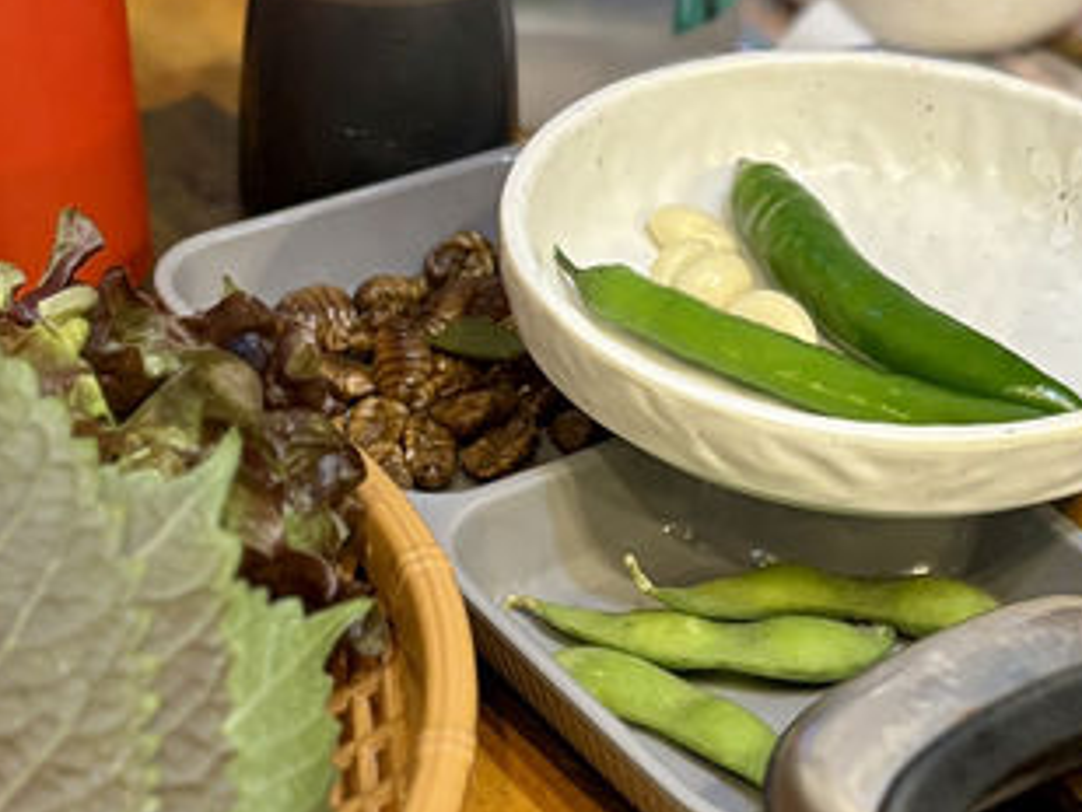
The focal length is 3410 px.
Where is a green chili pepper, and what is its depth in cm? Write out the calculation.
Location: (779, 358)
Opposite edges: (562, 267), (1024, 425)
Size in pixels = √((1024 − 562)² + (425 − 267)²) = 488 px
Actual size ≈ 8.9 cm
Distance from the camera = focal length × actual size ÷ size in pixels = 3410 × 8.9 ÷ 488 = 62.2 cm
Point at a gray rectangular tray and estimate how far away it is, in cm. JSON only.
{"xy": [1010, 547], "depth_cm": 63.5}
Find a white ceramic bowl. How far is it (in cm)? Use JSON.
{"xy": [926, 222], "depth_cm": 67.9}
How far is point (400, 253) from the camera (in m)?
0.70
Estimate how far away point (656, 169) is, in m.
0.67
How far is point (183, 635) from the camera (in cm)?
53.2
